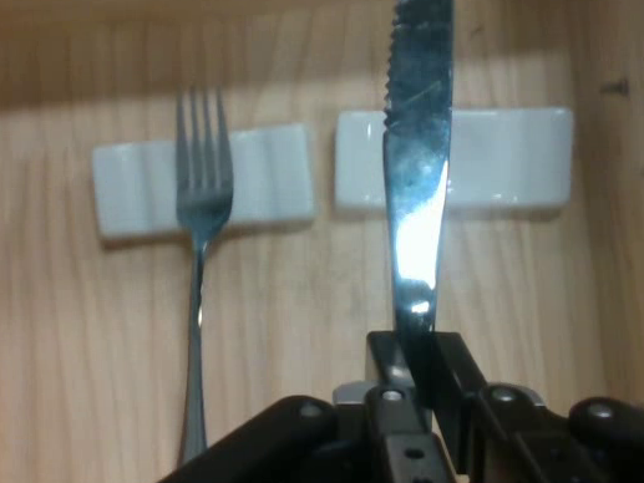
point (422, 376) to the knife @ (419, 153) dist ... 5 cm
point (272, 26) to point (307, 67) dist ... 3 cm
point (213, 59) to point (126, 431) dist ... 19 cm
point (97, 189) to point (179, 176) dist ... 4 cm
